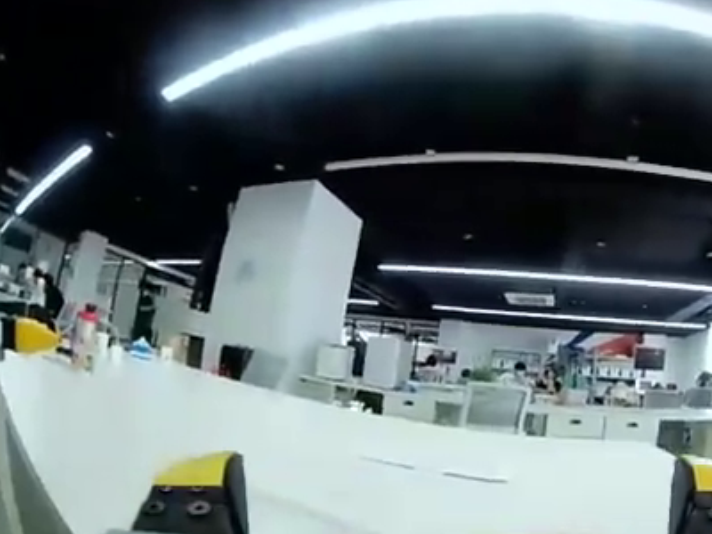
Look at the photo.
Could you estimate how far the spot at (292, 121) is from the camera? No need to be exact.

307 centimetres

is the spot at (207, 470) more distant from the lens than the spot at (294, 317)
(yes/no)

no

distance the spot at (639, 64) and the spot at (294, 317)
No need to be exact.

336 centimetres

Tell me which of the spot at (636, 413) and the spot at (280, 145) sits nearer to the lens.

the spot at (636, 413)

